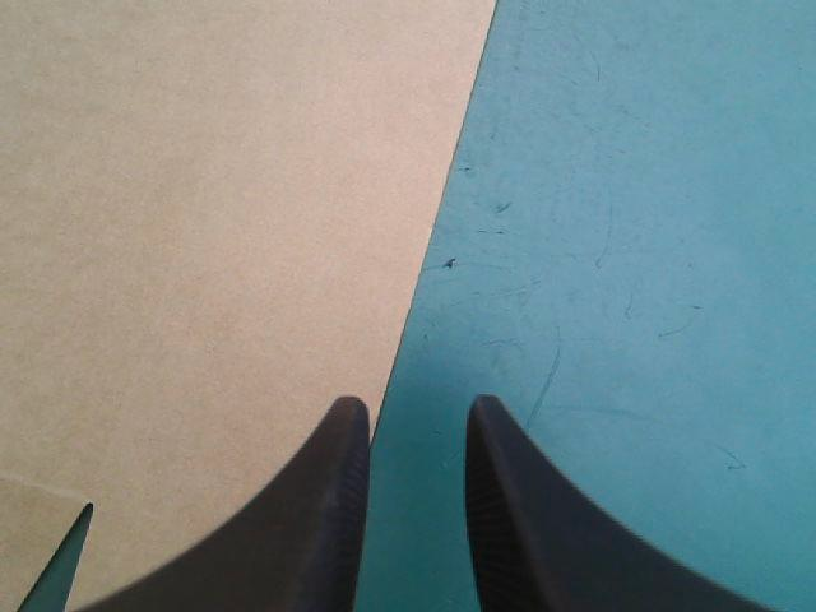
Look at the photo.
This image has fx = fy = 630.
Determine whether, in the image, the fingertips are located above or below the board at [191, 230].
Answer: below
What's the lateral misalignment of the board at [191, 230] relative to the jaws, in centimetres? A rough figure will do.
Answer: left by 9
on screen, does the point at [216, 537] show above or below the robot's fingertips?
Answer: below
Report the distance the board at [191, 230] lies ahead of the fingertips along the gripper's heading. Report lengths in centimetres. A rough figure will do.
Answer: 16
